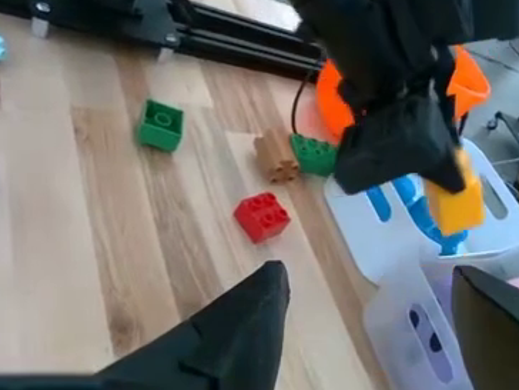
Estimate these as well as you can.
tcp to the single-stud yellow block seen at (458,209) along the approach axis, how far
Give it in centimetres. Approximately 12.4cm.
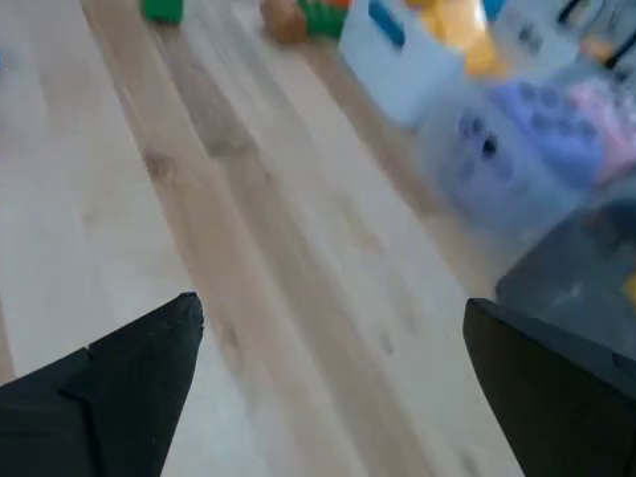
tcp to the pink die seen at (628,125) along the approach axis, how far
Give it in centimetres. Approximately 25.0cm.
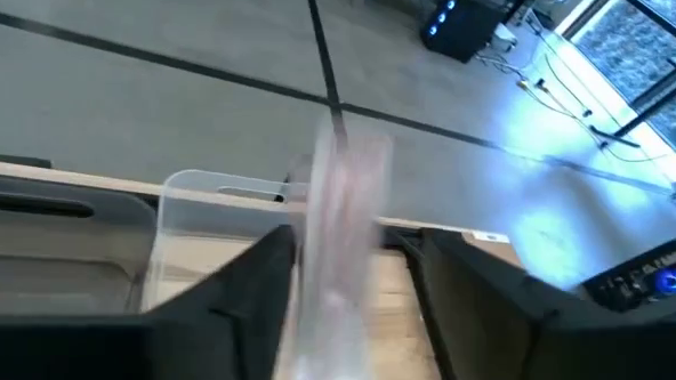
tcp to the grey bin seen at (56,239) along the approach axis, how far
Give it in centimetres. Approximately 14.7cm.
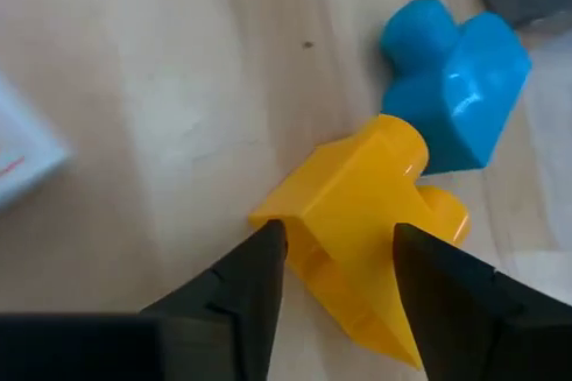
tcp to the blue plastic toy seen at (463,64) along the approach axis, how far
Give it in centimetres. Approximately 4.7cm.
